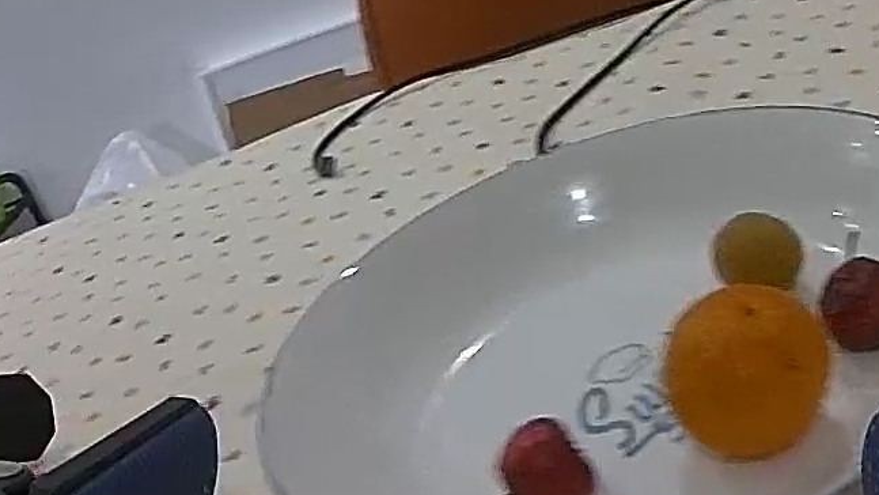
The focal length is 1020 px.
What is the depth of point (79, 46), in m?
1.807
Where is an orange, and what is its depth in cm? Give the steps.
Location: (750, 351)
Edges: (747, 284), (747, 458)
Apparent span = 458 − 284 = 174 px
Real span ≈ 4.2 cm
Distance = focal length × real span / apparent span = 1020 × 4.2 / 174 = 24.6 cm
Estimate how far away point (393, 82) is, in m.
0.655
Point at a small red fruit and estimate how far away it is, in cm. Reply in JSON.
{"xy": [546, 473], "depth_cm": 23.6}
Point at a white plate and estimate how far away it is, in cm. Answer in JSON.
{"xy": [540, 290], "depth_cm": 33.6}
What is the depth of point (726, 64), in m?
0.489
